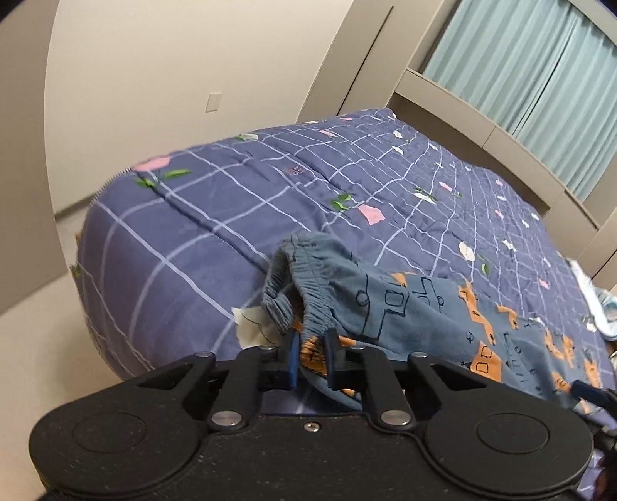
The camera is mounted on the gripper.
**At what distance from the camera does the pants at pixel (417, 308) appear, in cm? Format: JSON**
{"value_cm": 19.4}

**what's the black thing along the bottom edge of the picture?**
a gripper

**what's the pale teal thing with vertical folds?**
a curtain

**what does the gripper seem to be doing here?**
handling clothing on a bed

